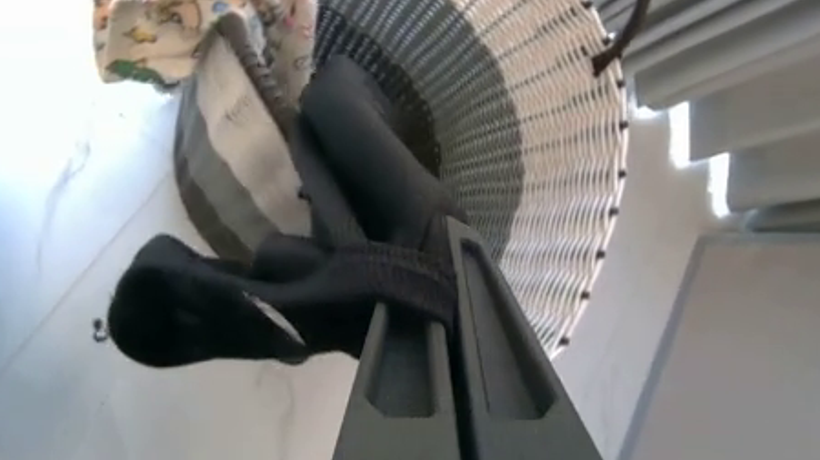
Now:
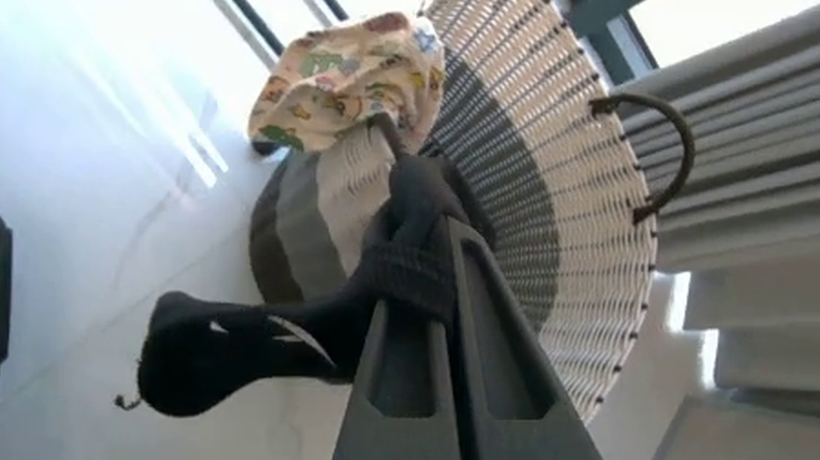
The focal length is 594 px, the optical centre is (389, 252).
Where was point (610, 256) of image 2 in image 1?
[575, 120]
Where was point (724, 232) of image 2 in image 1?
[716, 51]
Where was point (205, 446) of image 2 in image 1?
[192, 412]
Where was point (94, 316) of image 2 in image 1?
[28, 312]
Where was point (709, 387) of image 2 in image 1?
[723, 216]
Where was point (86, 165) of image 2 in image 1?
out of view
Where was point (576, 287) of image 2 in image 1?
[543, 163]
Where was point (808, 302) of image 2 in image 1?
out of view
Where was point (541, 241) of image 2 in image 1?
[497, 117]
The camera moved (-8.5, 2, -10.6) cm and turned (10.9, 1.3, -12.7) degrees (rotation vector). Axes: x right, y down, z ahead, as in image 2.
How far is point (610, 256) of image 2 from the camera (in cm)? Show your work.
In image 1: (575, 120)
Lens distortion: small
Without the rotation = (575, 120) rotated by (-10.9, -1.3, 12.7) degrees = (569, 276)
Disparity in x = 569 - 610 = -41 px
Pixels from centre = 569 - 389 = 180 px
Depth = (focal length × move right - pixels from centre × move ahead) / disparity = (594 × (-8.5) - 180 × (-10.6)) / (-41) = (-5049 - (-1908)) / (-41) = -3141 / (-41) = 76.6 cm
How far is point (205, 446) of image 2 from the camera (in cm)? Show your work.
In image 1: (192, 412)
Lens distortion: small
Without the rotation = (192, 412) rotated by (-10.9, -1.3, 12.7) degrees = (118, 488)
Disparity in x = 118 - 205 = -87 px
Pixels from centre = 118 - 389 = -271 px
Depth = (focal length × move right - pixels from centre × move ahead) / disparity = (594 × (-8.5) - (-271) × (-10.6)) / (-87) = (-5049 - 2872.6) / (-87) = -7921.6 / (-87) = 91.1 cm
